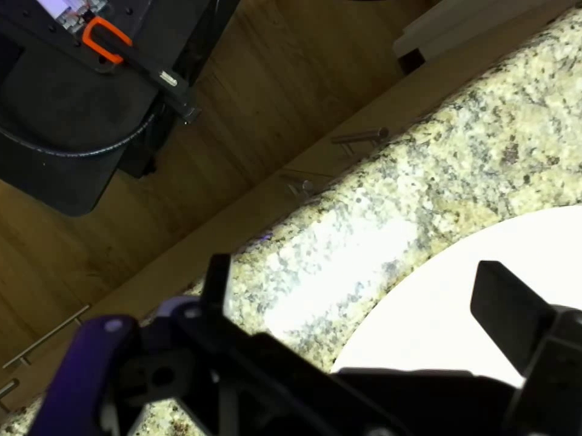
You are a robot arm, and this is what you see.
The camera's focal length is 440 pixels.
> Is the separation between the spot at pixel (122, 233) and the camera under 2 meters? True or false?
true
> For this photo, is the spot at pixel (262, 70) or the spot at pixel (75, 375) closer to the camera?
spot at pixel (75, 375)
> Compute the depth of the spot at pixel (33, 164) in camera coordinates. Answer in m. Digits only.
0.423
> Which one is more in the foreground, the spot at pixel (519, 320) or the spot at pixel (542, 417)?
spot at pixel (542, 417)
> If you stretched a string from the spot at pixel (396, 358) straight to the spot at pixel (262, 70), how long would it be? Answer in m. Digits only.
0.999
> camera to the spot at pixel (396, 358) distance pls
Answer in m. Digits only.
0.377
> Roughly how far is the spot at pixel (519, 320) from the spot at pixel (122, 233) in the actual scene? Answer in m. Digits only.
1.212
